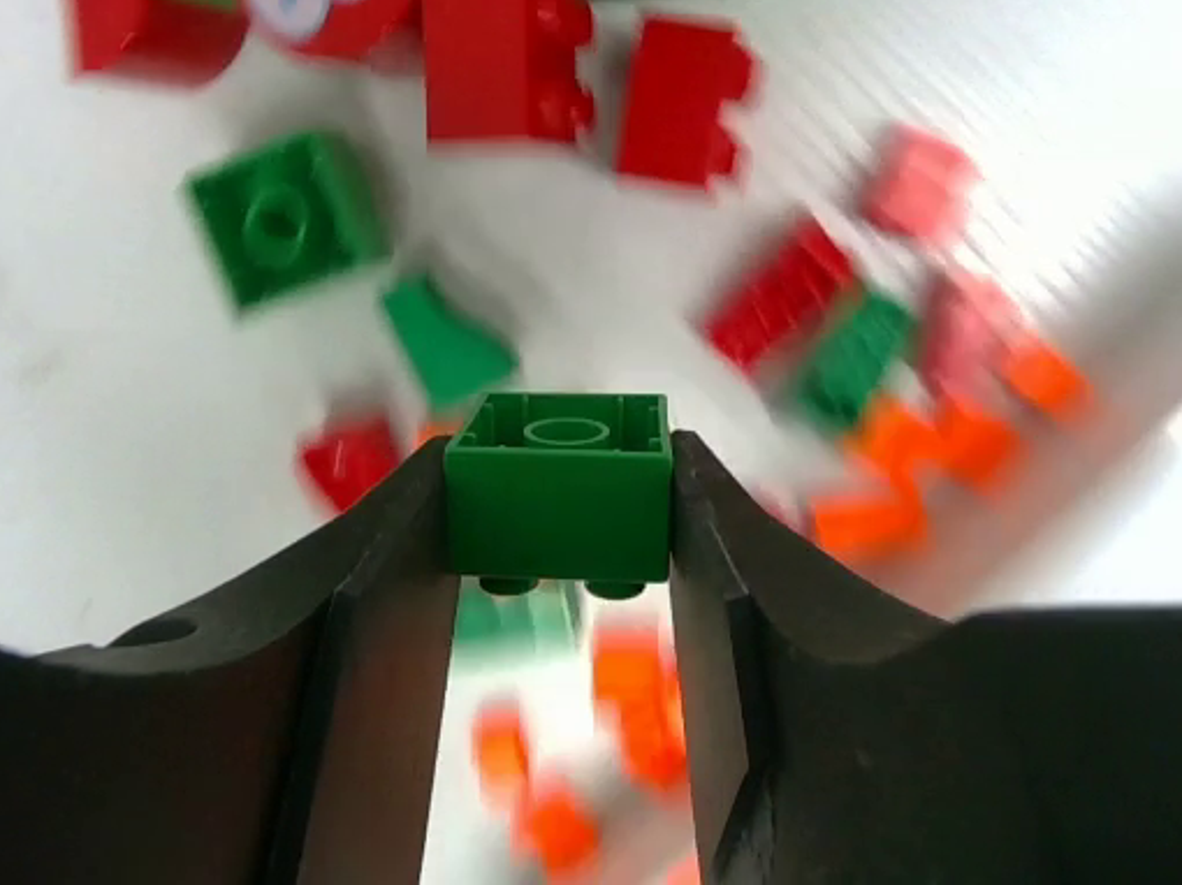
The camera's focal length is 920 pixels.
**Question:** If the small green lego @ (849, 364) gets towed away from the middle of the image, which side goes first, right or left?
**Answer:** Right.

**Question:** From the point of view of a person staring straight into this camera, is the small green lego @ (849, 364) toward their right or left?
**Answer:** Left.

